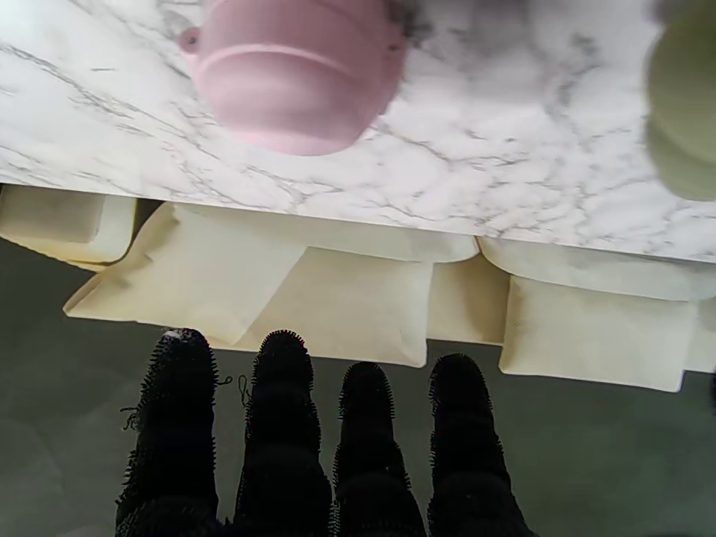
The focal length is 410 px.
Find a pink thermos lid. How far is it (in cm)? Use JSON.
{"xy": [296, 60], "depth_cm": 11.9}
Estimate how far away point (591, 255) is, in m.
0.617
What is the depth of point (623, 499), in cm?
63.2
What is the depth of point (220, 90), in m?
0.132
